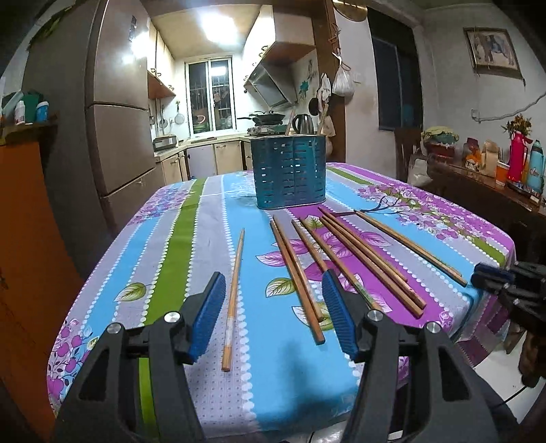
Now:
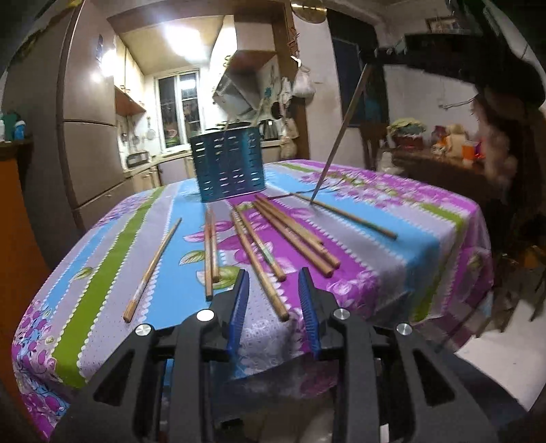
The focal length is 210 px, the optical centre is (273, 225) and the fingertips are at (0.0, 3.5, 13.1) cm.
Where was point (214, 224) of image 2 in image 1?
[290, 244]
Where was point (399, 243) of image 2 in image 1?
[465, 286]
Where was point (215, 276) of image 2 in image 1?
[320, 316]
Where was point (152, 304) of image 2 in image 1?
[251, 348]
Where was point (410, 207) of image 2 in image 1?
[464, 240]
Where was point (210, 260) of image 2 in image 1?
[307, 296]
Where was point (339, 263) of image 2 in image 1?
[425, 305]
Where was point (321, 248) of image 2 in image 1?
[408, 287]
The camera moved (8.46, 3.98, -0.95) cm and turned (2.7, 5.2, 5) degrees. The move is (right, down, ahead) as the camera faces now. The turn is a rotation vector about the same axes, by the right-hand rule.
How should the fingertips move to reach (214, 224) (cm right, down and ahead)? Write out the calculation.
In image 1: (290, 244)
Lens distortion: small
Corrected for the turn = (290, 244) rotated by (-2.7, -5.2, -5) degrees = (273, 253)
Shift in x = 273 − 214 = 59 px
Pixels from centre = 273 − 273 = 0 px
Depth = (focal length × move right − pixels from centre × move ahead) / shift = (210 × 8.46 − 0 × (-0.95)) / 59 = (1776.6 − 0) / 59 = 1776.6 / 59 = 30.1 cm
Right of the camera ≈ -8.7 cm
Down from the camera ≈ -0.1 cm
From the fingertips = (right, down, depth) − fingertips = (-8.7, -0.1, 30.1) − (0.0, 3.5, 13.1) = (-8.7, -3.6, 17.0) cm
If I closed now, would that point be between the fingertips? no
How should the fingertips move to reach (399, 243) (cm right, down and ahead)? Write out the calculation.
In image 1: (465, 286)
Lens distortion: too large to triangulate
Estimated depth ≈ 19.7 cm
Right of the camera ≈ 13.6 cm
Down from the camera ≈ 1.9 cm
From the fingertips = (right, down, depth) − fingertips = (13.6, 1.9, 19.7) − (0.0, 3.5, 13.1) = (13.6, -1.6, 6.6) cm
If I closed now, would that point be between the fingertips? no
